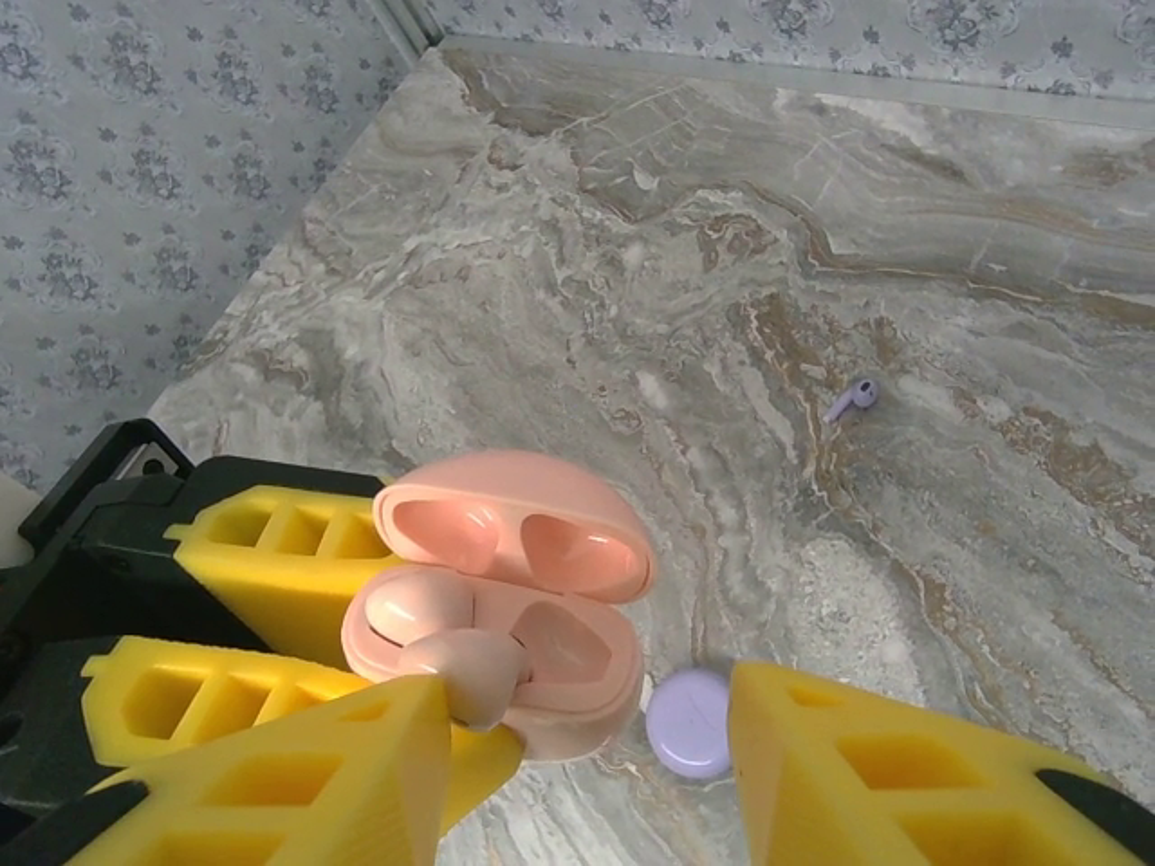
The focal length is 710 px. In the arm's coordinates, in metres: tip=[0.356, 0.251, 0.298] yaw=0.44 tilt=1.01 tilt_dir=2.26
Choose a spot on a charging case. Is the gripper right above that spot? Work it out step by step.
Charging case: at (542, 661)
Spot straight below the gripper: (626, 716)
Offset right in the picture ~ -0.012 m
Offset up in the picture ~ 0.009 m
Picture right, in the arm's axes = (cos(yaw), sin(yaw)) = (cos(0.44), sin(0.44)) = (0.905, 0.426)
Picture up, in the arm's axes = (-sin(yaw), cos(yaw)) = (-0.426, 0.905)
Move = offset right * picture right + offset up * picture up = -0.012 * (0.905, 0.426) + 0.009 * (-0.426, 0.905) = (-0.015, 0.003) m
New position = tip + move = (0.356, 0.251) + (-0.015, 0.003) = (0.341, 0.254) m
Distance to move = sqrt((-0.015)**2 + 0.003**2) = 0.015 m
Lined up (within 0.02 m)? 0.015 < 0.02, so yes
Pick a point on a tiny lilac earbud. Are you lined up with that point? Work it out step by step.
Tiny lilac earbud: at (850, 396)
Spot straight below the gripper: (626, 716)
Offset right in the picture ~ 0.056 m
Offset up in the picture ~ 0.194 m
Picture right, in the arm's axes = (cos(yaw), sin(yaw)) = (cos(0.44), sin(0.44)) = (0.905, 0.426)
Picture up, in the arm's axes = (-sin(yaw), cos(yaw)) = (-0.426, 0.905)
Move = offset right * picture right + offset up * picture up = 0.056 * (0.905, 0.426) + 0.194 * (-0.426, 0.905) = (-0.032, 0.199) m
New position = tip + move = (0.356, 0.251) + (-0.032, 0.199) = (0.324, 0.450) m
Distance to move = sqrt((-0.032)**2 + 0.199**2) = 0.202 m
Lined up (within 0.02 m)? 0.202 >= 0.02, so no
